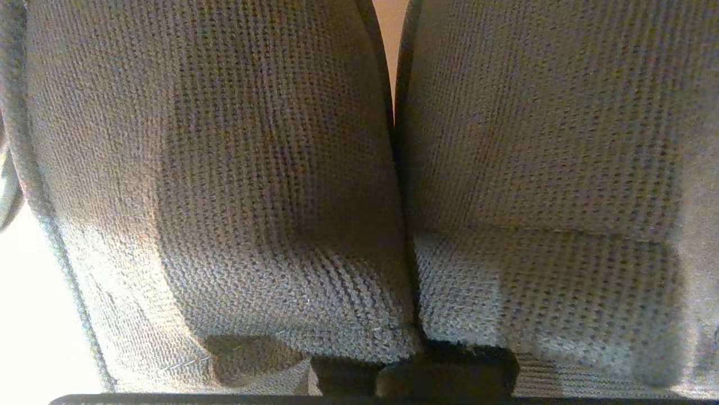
lens-to-pixel (22, 242) distance	24.0 cm
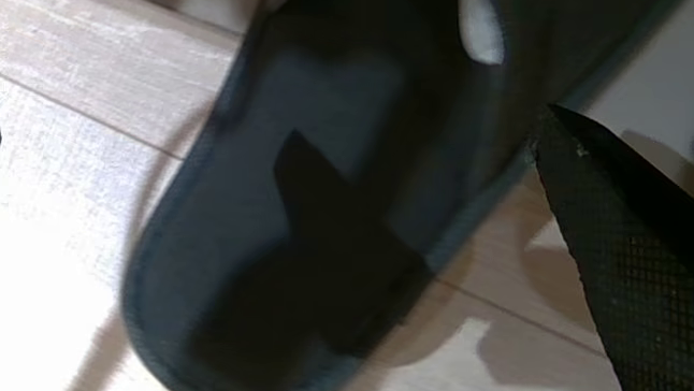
lens-to-pixel (304, 78) distance	19.3 cm
